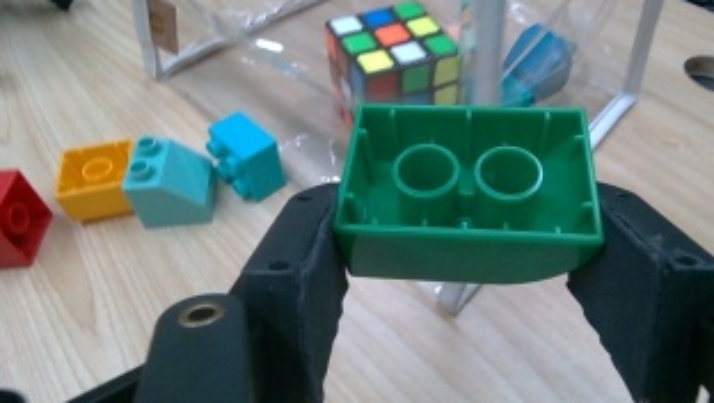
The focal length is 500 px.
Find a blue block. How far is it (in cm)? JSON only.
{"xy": [241, 145], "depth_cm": 23.5}
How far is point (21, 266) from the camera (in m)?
0.22
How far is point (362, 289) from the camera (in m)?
0.22
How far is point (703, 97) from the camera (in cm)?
33.2
